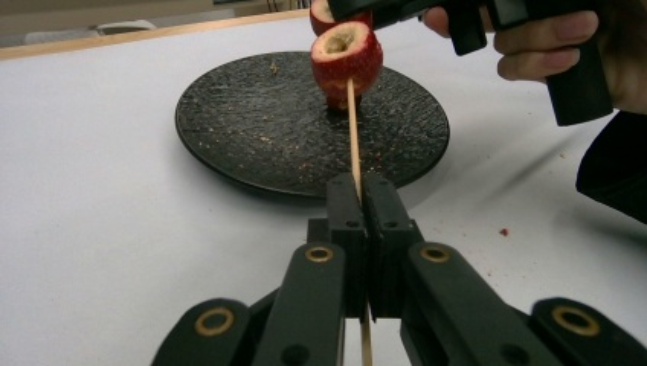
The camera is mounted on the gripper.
The fruit near (x=347, y=57) sits 5.9 in from the camera.
The black round plate sits 10.0 in from the camera.
From the image, the width of the fruit near (x=347, y=57) is estimated at 1.4 in.
From the fruit near (x=347, y=57) to the black round plate near (x=260, y=128) it is 4.7 in.
